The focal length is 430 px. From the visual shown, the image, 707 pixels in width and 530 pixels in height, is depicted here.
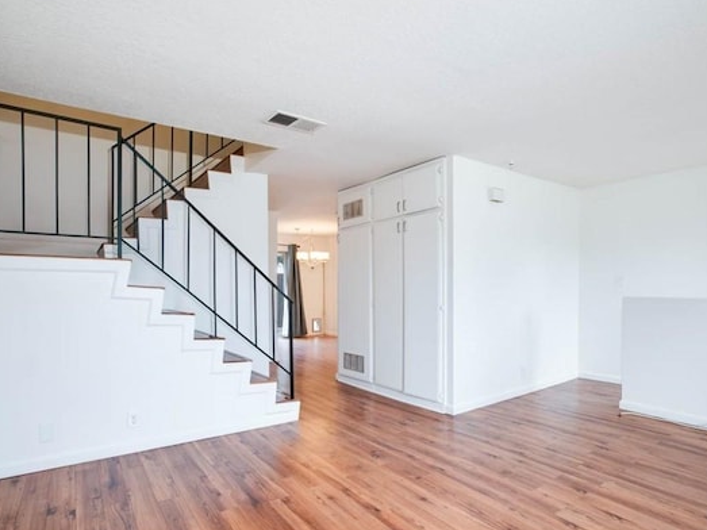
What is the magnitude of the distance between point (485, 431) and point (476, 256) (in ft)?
5.62

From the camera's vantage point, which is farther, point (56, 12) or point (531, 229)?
point (531, 229)

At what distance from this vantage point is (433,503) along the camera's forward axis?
2.45 m

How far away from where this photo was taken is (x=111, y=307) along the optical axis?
330 cm

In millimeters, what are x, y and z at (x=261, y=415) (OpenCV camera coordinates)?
(-813, 1350, 3894)

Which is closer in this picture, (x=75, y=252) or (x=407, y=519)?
(x=407, y=519)

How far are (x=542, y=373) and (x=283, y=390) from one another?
3128 millimetres

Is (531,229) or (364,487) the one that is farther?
(531,229)

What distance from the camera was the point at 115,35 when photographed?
227 cm

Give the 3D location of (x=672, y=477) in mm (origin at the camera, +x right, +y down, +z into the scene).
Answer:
(2098, 1399, 2675)

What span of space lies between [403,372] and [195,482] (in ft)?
7.93

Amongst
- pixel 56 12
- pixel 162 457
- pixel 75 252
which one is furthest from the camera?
pixel 75 252

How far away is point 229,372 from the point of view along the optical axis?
3.75 metres

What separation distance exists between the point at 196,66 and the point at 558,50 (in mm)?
2046

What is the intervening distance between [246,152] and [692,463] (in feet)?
15.5

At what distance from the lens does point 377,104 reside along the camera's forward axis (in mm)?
3024

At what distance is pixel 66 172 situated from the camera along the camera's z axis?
4.92 metres

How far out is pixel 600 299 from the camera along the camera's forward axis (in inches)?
215

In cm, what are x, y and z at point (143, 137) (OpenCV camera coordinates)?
(-245, -151, 525)

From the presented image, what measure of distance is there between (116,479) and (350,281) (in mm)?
3210

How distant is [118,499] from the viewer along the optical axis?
264cm

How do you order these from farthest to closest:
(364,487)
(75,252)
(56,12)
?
(75,252) > (364,487) > (56,12)

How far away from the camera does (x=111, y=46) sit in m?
2.38
